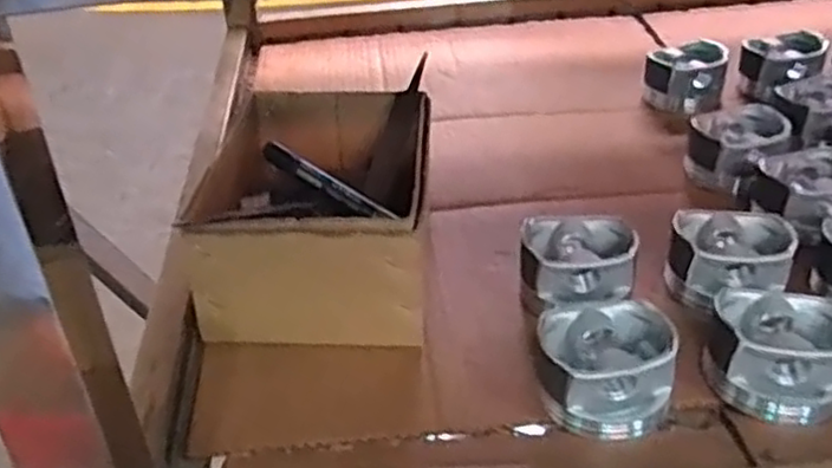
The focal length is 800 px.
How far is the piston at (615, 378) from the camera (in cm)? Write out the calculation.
Edges: (535, 365), (676, 365)
Physical span ≈ 8.2 cm
Span in pixels = 676 - 535 = 141 px
Depth = focal length × physical span / span in pixels = 800 × 8.2 / 141 = 46.5 cm
